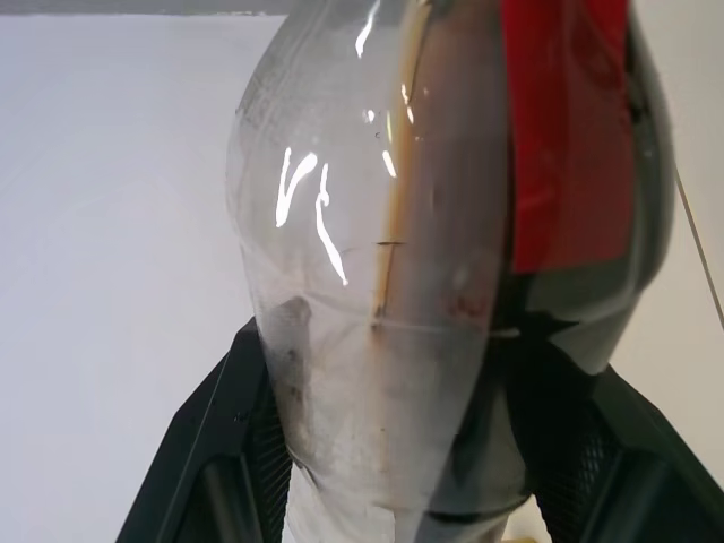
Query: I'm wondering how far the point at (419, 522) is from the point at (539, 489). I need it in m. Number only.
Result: 0.022
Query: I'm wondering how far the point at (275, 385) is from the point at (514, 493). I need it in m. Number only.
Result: 0.046
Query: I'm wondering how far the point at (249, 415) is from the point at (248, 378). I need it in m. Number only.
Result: 0.007
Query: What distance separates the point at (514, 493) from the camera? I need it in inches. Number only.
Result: 3.0
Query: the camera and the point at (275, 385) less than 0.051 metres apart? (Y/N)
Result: N
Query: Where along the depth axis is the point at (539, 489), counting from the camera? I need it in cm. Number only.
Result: 7.7
